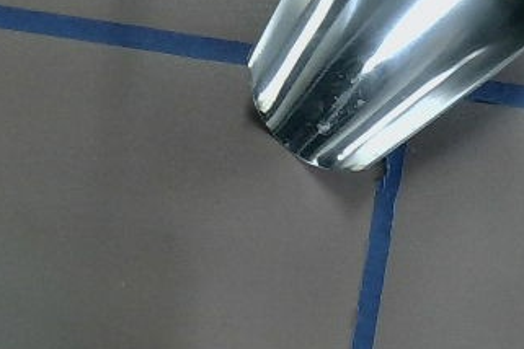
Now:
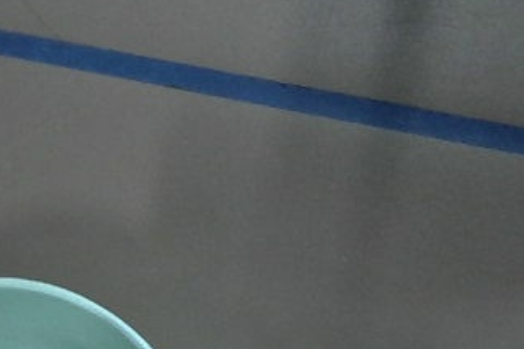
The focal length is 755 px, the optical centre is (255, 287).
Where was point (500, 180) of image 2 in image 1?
[217, 86]
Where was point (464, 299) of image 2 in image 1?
[194, 186]
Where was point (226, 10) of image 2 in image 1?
out of view
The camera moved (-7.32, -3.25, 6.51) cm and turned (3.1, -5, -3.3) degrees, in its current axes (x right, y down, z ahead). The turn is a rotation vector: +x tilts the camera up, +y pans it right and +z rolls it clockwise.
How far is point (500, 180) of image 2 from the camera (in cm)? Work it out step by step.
Same point in image 1: (217, 86)
Lens distortion: small
With the camera's turn undone = (217, 86) rotated by (-3.1, 5, 3.3) degrees = (293, 129)
Shift in x = 293 - 500 = -207 px
Pixels from centre = 293 - 255 = 38 px
Depth = (focal length * move right - pixels from centre * move ahead) / shift = (755 * (-7.32) - 38 * 6.51) / (-207) = (-5526.6 - 247.38) / (-207) = -5773.98 / (-207) = 27.9 cm
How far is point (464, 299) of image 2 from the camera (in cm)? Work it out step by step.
Same point in image 1: (194, 186)
Lens distortion: small
With the camera's turn undone = (194, 186) rotated by (-3.1, 5, 3.3) degrees = (265, 226)
Shift in x = 265 - 464 = -199 px
Pixels from centre = 265 - 255 = 10 px
Depth = (focal length * move right - pixels from centre * move ahead) / shift = (755 * (-7.32) - 10 * 6.51) / (-199) = (-5526.6 - 65.1) / (-199) = -5591.7 / (-199) = 28.1 cm
